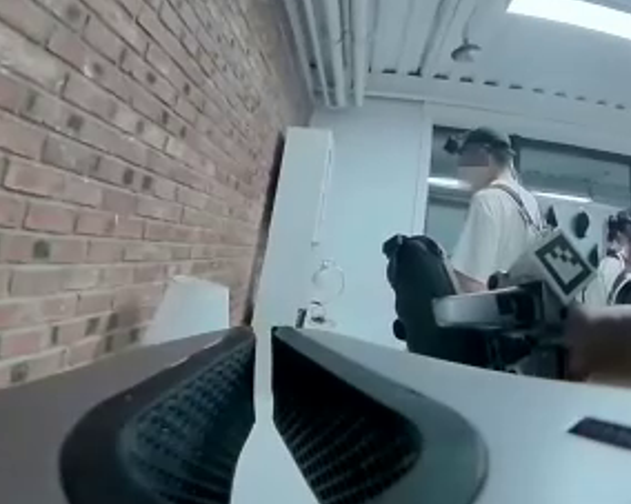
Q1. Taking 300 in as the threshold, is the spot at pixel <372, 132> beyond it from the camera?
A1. no

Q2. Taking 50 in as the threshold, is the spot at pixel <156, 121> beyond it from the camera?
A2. no

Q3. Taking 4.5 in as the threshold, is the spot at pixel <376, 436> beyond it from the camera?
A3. no

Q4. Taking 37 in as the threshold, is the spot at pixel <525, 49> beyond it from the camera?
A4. yes

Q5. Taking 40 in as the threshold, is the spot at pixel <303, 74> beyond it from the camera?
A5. yes

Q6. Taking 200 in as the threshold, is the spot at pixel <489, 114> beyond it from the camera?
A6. no

